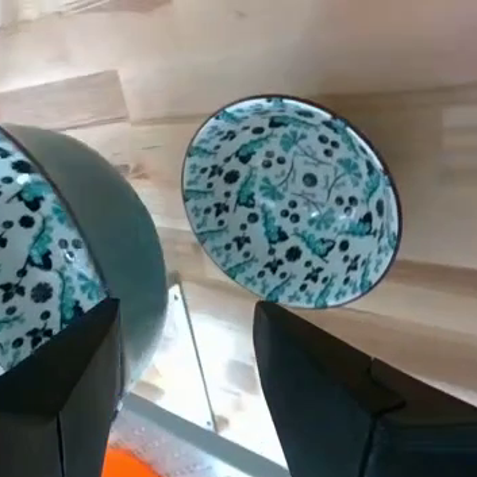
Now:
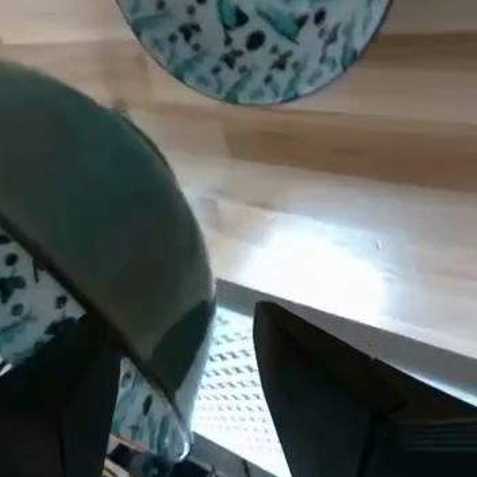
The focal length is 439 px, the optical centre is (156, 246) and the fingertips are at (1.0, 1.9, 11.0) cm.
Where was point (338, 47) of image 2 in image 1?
[358, 275]
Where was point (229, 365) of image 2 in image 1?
out of view
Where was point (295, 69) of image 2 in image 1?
[324, 283]
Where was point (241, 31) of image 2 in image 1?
[282, 245]
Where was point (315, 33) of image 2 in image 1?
[341, 257]
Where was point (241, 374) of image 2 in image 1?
out of view
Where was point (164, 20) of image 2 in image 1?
[222, 234]
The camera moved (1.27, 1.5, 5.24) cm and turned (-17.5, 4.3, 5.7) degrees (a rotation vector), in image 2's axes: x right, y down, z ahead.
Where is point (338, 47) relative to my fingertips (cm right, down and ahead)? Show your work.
Same point in image 1: (358, 275)
Lens distortion: small
With the camera's turn undone = (358, 275) rotated by (17.5, -4.3, -5.7) degrees = (320, 121)
Disparity in y = 121 − 47 = 74 px
Pixels from centre = 121 − 246 = -125 px
Depth = (focal length × move down − pixels from centre × move ahead) / disparity = (439 × 1.5 − (-125) × 5.24) / 74 = (658.5 − (-655)) / 74 = 1313.5 / 74 = 17.8 cm
Right of the camera = (x − centre x) × depth / focal length = (338 − 156) × 17.8 / 439 = 7.4 cm
Down from the camera = (y − centre y) × depth / focal length = (47 − 246) × 17.8 / 439 = -8.1 cm
Offset = (right, down, depth) − fingertips = (7.4, -8.1, 17.8) − (1.0, 1.9, 11.0) = (6.4, -10.0, 6.8) cm
Would the fingertips close on that exact spot? no
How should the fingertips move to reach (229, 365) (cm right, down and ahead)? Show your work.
Same point in image 1: out of view, so can't triangulate
Depth by eye ≈ 22.4 cm
Right of the camera = (x − centre x) × depth / focal length = (229 − 156) × 22.4 / 439 = 3.7 cm
Down from the camera = (y − centre y) × depth / focal length = (365 − 246) × 22.4 / 439 = 6.1 cm
Offset = (right, down, depth) − fingertips = (3.7, 6.1, 22.4) − (1.0, 1.9, 11.0) = (2.7, 4.2, 11.4) cm
Would the fingertips close on that exact spot? no
